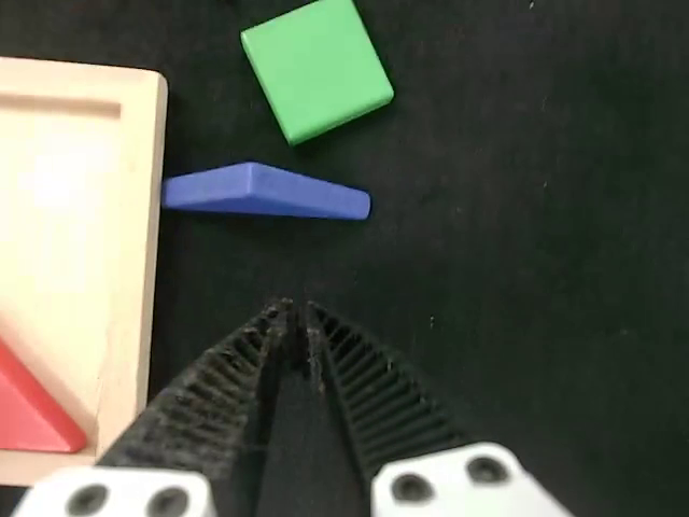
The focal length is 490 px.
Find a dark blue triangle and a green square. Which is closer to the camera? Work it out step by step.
Dark blue triangle: at (264, 193), depth ≈ 12.6 cm
Green square: at (314, 70), depth ≈ 15.0 cm
Comparison: 12.6 < 15.0
Closer: dark blue triangle
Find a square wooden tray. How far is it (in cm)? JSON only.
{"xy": [141, 215], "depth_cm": 14.6}
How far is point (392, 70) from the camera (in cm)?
16.2
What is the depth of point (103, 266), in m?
0.151
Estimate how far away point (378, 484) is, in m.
0.076
